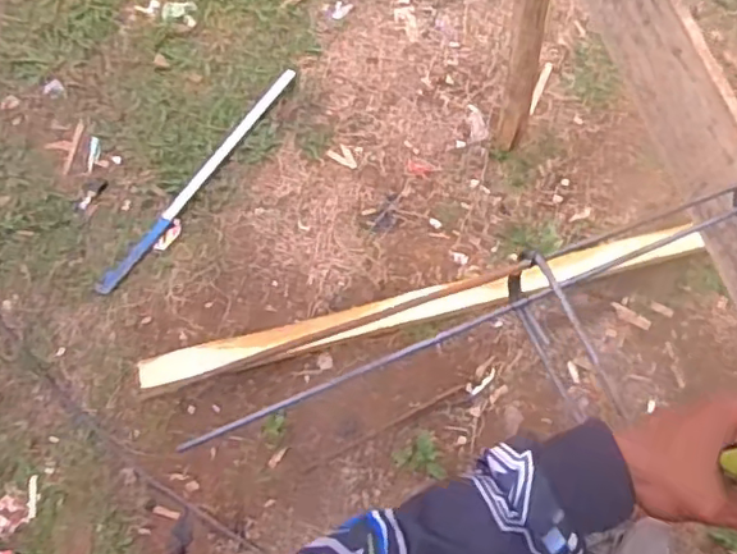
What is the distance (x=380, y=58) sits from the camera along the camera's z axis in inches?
67.17

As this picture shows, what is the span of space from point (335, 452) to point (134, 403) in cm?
37.7

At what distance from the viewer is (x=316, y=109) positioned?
1.668m

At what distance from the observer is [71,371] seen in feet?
4.908

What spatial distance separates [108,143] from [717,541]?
1.435 meters

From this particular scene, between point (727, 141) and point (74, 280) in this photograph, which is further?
point (74, 280)

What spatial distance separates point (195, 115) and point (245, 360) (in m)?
0.557

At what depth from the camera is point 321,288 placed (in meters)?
1.473

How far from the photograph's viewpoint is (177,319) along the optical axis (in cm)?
149.4

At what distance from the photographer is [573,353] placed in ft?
4.743

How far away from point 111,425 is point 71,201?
1.561ft

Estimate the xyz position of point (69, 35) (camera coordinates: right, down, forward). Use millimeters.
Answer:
(-634, -518, 1718)

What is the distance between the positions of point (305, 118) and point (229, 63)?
0.210 m

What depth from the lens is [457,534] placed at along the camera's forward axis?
40.7 centimetres

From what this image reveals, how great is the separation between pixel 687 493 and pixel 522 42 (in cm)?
97.4

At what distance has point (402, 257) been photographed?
1.474m

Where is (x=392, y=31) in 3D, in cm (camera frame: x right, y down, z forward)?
(5.8, -55.4, 172.9)

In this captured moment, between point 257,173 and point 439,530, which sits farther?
point 257,173

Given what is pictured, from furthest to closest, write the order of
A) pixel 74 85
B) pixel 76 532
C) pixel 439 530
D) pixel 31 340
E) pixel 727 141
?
1. pixel 74 85
2. pixel 31 340
3. pixel 76 532
4. pixel 727 141
5. pixel 439 530

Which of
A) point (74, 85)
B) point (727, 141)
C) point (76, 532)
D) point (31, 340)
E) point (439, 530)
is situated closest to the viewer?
point (439, 530)

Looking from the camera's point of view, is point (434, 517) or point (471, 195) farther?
point (471, 195)

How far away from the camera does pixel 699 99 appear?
2.327 feet

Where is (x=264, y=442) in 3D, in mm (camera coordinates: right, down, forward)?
(-187, 302, 1400)
